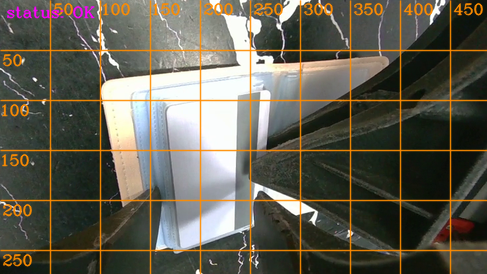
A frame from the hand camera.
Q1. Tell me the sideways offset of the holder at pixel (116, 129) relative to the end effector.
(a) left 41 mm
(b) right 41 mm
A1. (a) left 41 mm

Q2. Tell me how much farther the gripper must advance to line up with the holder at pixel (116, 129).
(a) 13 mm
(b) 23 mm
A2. (a) 13 mm

